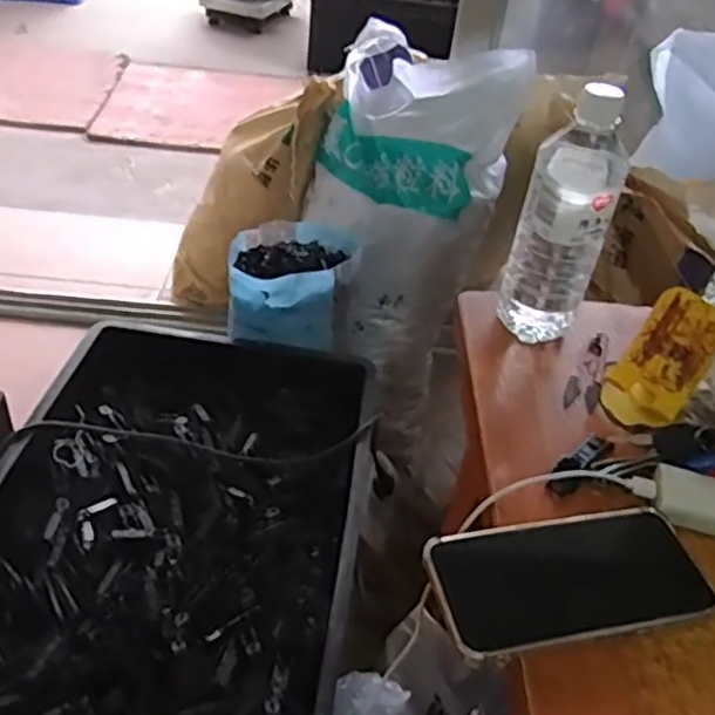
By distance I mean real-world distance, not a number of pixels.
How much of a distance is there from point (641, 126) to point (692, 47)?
18.4cm

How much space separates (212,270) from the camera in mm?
1515

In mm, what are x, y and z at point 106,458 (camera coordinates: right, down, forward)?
(-317, 128, 932)

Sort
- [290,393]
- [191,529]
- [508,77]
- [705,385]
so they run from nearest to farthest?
[705,385] → [191,529] → [290,393] → [508,77]

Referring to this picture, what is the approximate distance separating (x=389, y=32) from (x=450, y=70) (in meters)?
0.170

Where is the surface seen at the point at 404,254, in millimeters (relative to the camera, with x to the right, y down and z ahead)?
(76, -165, 1187)

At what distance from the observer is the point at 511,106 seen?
1154 millimetres

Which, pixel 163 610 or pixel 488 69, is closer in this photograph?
pixel 163 610

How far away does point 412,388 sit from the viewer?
1.333 meters

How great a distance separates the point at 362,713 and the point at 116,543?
1.068ft

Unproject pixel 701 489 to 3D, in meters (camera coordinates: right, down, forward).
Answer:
(0.232, 0.089, 0.500)

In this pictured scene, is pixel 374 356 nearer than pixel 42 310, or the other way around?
pixel 374 356

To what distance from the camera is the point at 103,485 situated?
2.955 feet

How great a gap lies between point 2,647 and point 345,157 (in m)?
0.853

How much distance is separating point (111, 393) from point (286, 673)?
0.483m

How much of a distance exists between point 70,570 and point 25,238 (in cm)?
131.0

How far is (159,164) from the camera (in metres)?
2.288

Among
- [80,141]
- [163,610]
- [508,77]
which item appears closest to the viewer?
[163,610]

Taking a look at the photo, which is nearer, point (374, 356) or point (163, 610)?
point (163, 610)

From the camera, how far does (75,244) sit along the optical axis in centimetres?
188.8

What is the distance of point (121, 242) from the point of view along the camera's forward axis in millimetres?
1904

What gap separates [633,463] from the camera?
52.9 cm

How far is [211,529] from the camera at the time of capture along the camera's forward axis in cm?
88.4
